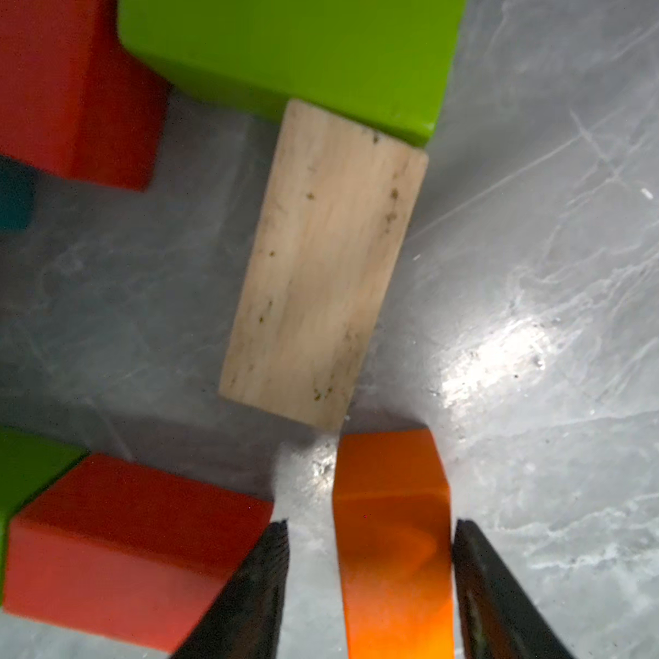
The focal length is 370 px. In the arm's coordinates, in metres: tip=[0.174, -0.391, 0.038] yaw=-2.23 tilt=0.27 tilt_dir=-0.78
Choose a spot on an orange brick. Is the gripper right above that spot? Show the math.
Orange brick: at (393, 542)
Spot straight below the gripper: (383, 538)
Error right in the image ~ 0.003 m
Error up in the image ~ 0.003 m
Image right, in the arm's axes = (cos(yaw), sin(yaw)) = (cos(-2.23), sin(-2.23)) = (-0.612, -0.790)
Image up, in the arm's axes = (-sin(yaw), cos(yaw)) = (0.790, -0.612)
Move = error right * image right + error up * image up = 0.003 * (-0.612, -0.790) + 0.003 * (0.790, -0.612) = (0.001, -0.004) m
Target = tip + move = (0.174, -0.391) + (0.001, -0.004) = (0.175, -0.395) m
Distance to move = sqrt(0.001**2 + (-0.004)**2) = 0.004 m
Lined up (within 0.02 m)? 0.004 < 0.02, so yes
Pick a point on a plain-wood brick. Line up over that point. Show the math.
Plain-wood brick: at (323, 267)
Spot straight below the gripper: (383, 538)
Error right in the image ~ -0.012 m
Error up in the image ~ 0.065 m
Image right, in the arm's axes = (cos(yaw), sin(yaw)) = (cos(-2.23), sin(-2.23)) = (-0.612, -0.790)
Image up, in the arm's axes = (-sin(yaw), cos(yaw)) = (0.790, -0.612)
Move = error right * image right + error up * image up = -0.012 * (-0.612, -0.790) + 0.065 * (0.790, -0.612) = (0.059, -0.030) m
Target = tip + move = (0.174, -0.391) + (0.059, -0.030) = (0.233, -0.421) m
Distance to move = sqrt(0.059**2 + (-0.030)**2) = 0.066 m
Lined up before the move (within 0.02 m)? 0.066 >= 0.02, so no
